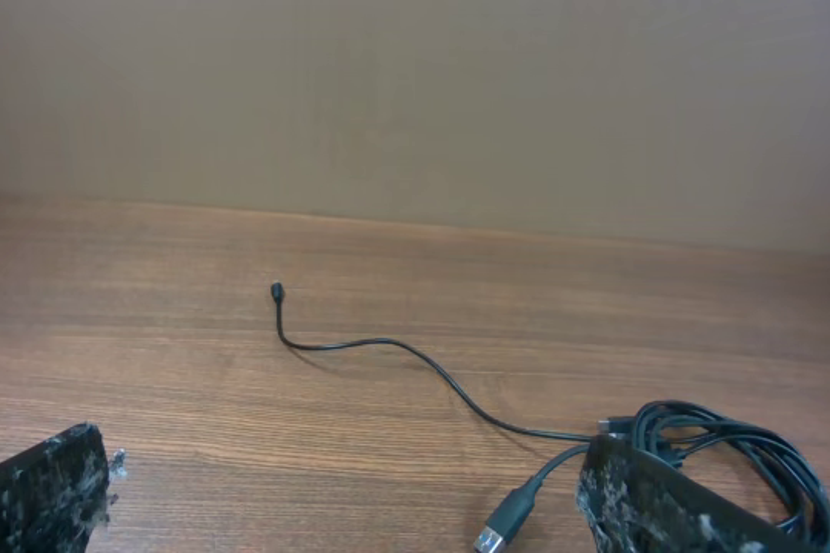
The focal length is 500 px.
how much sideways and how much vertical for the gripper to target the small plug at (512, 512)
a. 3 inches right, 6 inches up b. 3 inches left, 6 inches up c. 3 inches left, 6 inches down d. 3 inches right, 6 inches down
d.
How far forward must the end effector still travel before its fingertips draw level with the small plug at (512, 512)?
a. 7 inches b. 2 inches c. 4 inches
c.
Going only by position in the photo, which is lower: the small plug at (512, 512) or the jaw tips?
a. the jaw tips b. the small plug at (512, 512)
b.
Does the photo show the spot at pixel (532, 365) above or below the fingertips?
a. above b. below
a.
